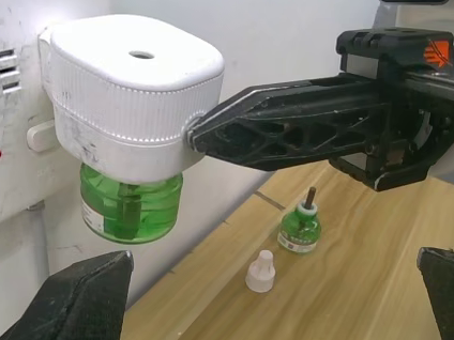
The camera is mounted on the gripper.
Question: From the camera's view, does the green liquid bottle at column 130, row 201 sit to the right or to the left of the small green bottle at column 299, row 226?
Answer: left

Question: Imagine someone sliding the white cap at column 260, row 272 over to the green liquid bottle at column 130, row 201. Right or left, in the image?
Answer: left

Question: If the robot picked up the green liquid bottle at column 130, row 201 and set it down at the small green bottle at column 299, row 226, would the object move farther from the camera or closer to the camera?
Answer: farther

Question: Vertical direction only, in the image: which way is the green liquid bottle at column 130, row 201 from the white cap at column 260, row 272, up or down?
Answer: up

